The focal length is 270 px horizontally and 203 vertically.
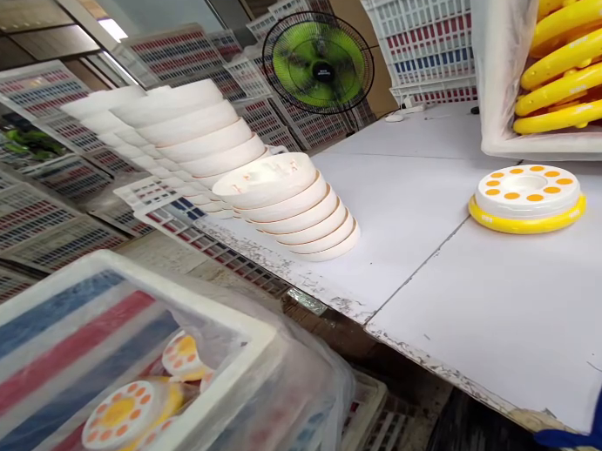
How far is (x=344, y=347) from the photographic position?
842 mm

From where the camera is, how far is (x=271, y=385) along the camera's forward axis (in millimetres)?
325

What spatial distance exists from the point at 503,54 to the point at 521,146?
0.657 ft

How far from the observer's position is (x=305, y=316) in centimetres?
101.6

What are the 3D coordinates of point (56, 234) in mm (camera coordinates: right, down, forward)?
(-1886, 105, 2987)

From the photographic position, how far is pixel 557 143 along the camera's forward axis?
0.380 metres

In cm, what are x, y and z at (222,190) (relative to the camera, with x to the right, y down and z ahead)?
(-10.9, -7.1, 47.8)

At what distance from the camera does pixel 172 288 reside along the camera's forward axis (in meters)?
0.496

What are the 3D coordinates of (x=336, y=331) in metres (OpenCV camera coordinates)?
(0.118, 0.465, 0.902)

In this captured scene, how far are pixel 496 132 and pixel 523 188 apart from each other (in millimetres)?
197

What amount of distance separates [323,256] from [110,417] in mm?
682

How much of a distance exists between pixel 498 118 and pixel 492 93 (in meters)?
0.061

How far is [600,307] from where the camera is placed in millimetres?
237

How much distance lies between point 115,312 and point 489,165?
39.33 inches

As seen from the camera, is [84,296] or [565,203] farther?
[84,296]

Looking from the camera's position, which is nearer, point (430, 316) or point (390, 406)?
point (430, 316)

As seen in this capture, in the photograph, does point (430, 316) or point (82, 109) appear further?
point (82, 109)

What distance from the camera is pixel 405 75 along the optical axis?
119.5 cm

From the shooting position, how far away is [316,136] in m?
3.450

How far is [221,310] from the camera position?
0.391 m

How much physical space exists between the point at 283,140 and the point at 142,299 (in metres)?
2.933
